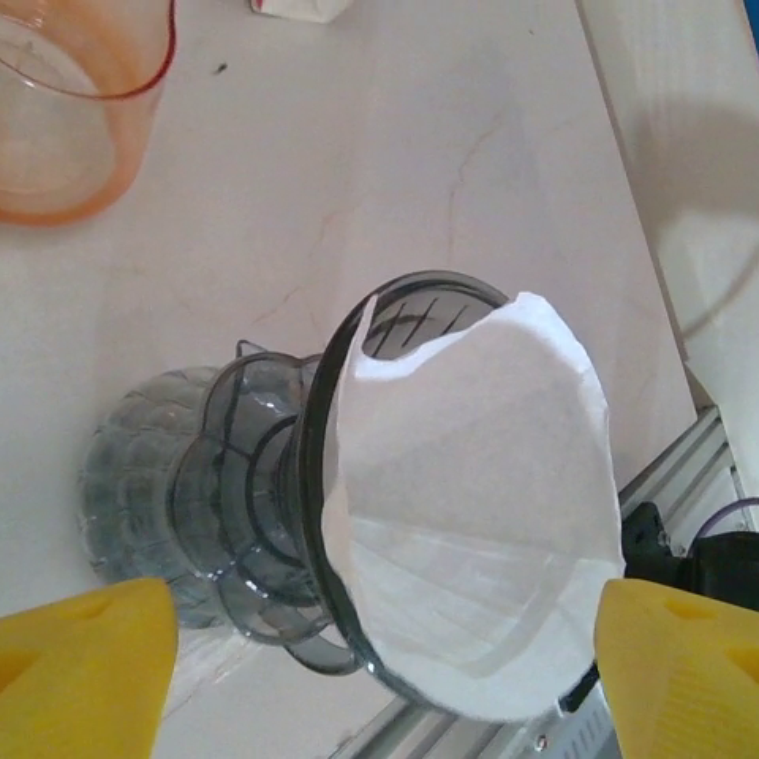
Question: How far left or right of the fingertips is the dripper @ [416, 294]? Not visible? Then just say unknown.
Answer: 8 millimeters right.

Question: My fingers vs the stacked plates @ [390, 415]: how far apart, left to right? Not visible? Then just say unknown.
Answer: unknown

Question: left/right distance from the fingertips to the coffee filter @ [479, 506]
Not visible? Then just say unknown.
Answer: 27 millimeters right.

